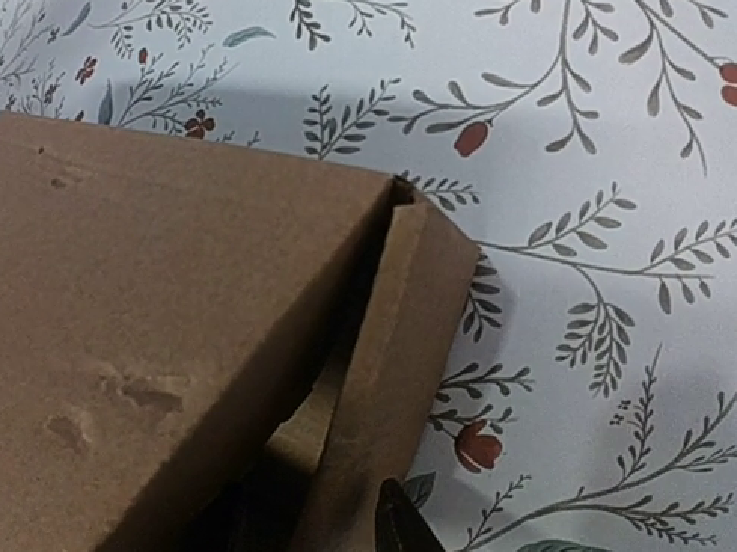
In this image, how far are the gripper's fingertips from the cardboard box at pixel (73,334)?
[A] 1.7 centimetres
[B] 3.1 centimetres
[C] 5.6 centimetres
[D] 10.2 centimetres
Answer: [C] 5.6 centimetres
